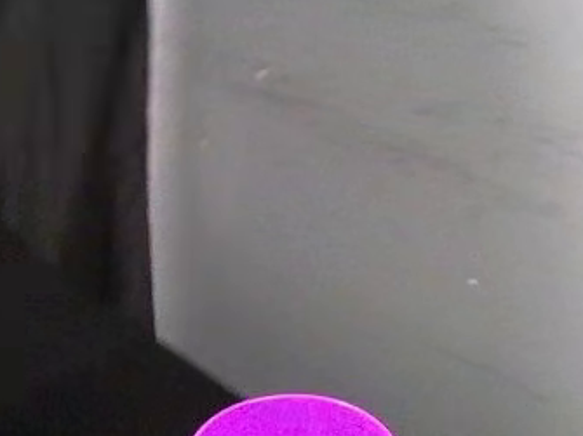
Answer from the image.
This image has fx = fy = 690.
Comparing how far the spot at (107, 47) and the spot at (505, 70) are from the camera, the farther is the spot at (107, 47).
As for the spot at (173, 132) and the spot at (455, 167), the farther away is the spot at (173, 132).
Taking depth into account, the spot at (505, 70) and the spot at (357, 245) are 0.250m apart.
The estimated depth of the spot at (423, 365) from the camera is 0.765m.
In this image, the depth of the spot at (357, 245) is roughly 0.789m.
